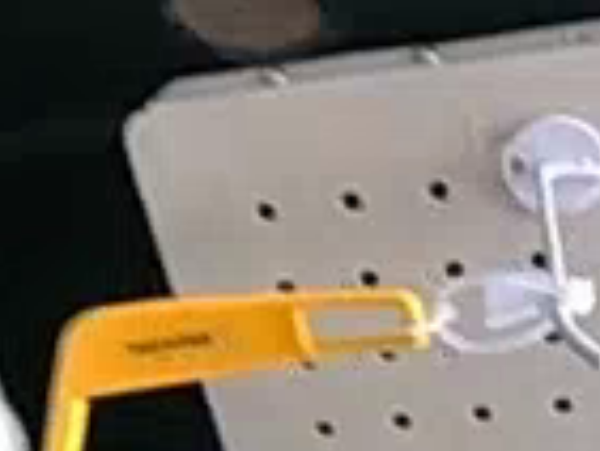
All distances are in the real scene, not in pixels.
How far is it from point x=551, y=176 over to point x=419, y=125?
Answer:
The 3D distance between point x=551, y=176 and point x=419, y=125 comes to 44 mm.
camera to point x=338, y=202 distance pls
Answer:
From the viewpoint of this photo, point x=338, y=202 is 305 mm away.
Where along the depth axis is point x=419, y=87, counting from the camera?
Answer:
Seen from the camera, point x=419, y=87 lies at a depth of 282 mm.
does point x=551, y=176 sit closer to the lens than point x=214, y=14 does
Reply YES or NO.
Answer:
YES.
Checking: how far is point x=419, y=125 from my camera right now?
Answer:
Point x=419, y=125 sits 287 mm from the camera.
Which is nearest the camera out of point x=304, y=393 and point x=517, y=65?
Answer:
Weighing point x=304, y=393 against point x=517, y=65 for camera distance, the nearer is point x=517, y=65.
